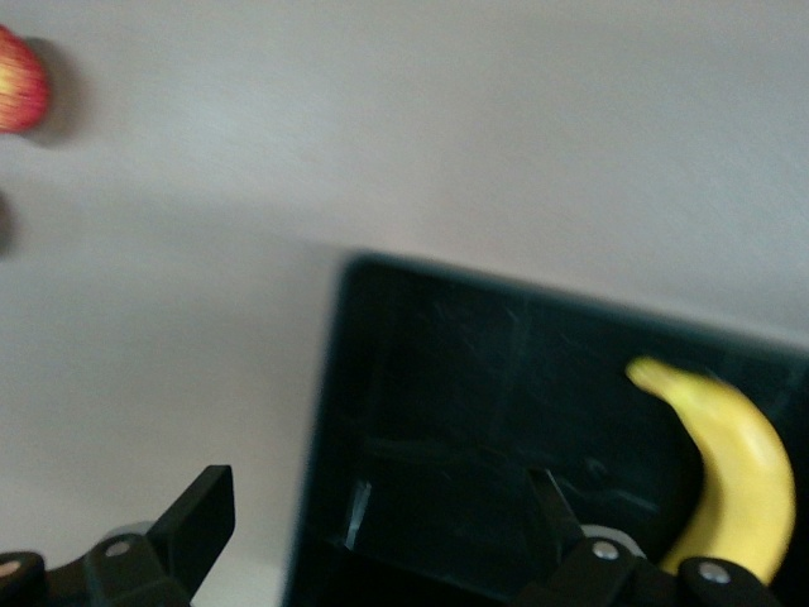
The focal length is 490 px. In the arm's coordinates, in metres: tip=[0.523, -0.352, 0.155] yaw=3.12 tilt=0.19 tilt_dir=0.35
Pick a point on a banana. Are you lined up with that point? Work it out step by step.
Banana: pixel (736, 481)
Spot straight below the gripper: (435, 366)
Error right in the image ≈ 0.167 m
Error up in the image ≈ -0.049 m
Image right, in the arm's axes = (cos(yaw), sin(yaw)) = (cos(3.12), sin(3.12)) = (-1.000, 0.022)
Image up, in the arm's axes = (-sin(yaw), cos(yaw)) = (-0.022, -1.000)
Move = error right · image right + error up · image up = 0.167 · (-1.000, 0.022) + (-0.049) · (-0.022, -1.000) = (-0.166, 0.053) m
New position = tip + move = (0.523, -0.352) + (-0.166, 0.053) = (0.357, -0.299) m
Length of the move = √((-0.166)² + 0.053²) = 0.174 m
Lined up (within 0.02 m)? 0.174 ≥ 0.02, so no
